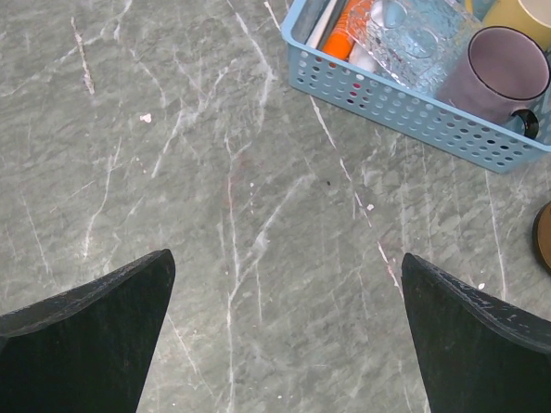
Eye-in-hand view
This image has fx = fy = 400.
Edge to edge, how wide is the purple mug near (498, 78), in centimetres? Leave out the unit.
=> 8.8
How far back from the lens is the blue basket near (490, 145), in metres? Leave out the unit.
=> 0.407
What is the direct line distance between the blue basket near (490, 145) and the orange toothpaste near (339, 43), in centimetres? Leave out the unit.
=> 19.6
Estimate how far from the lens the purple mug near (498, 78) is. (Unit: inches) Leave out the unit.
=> 15.7
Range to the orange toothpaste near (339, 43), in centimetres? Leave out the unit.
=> 44.5
